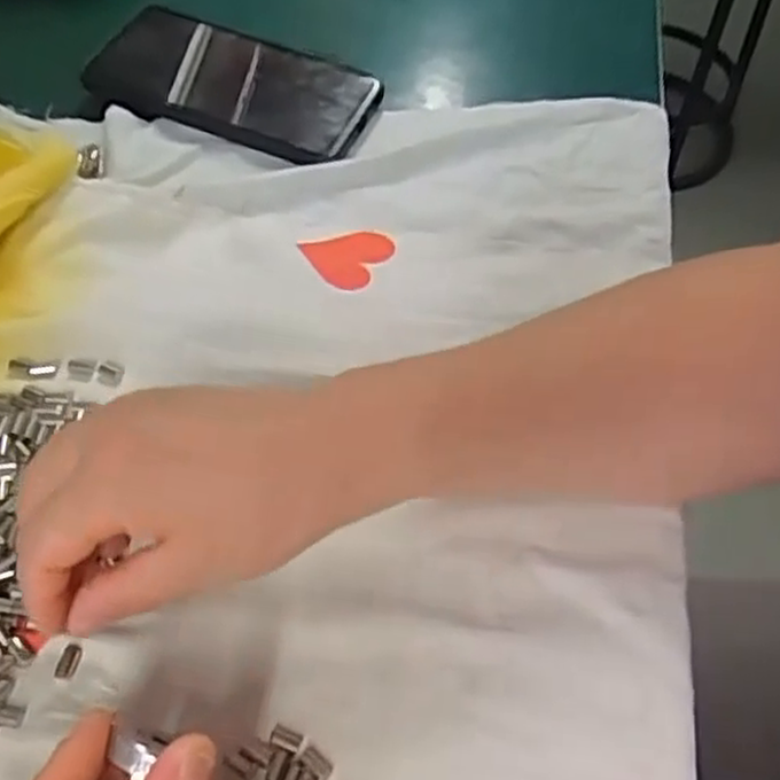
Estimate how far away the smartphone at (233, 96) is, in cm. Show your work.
Opposite edges: (100, 50), (366, 128)
Real span parallel to the image plane ≈ 15.9 cm
Span in pixels = √((366 - 100)² + (128 - 50)²) = 277 px
Focal length ≈ 850 px
Depth = focal length × real span / span in pixels = 850 × 15.9 / 277 = 48.8 cm
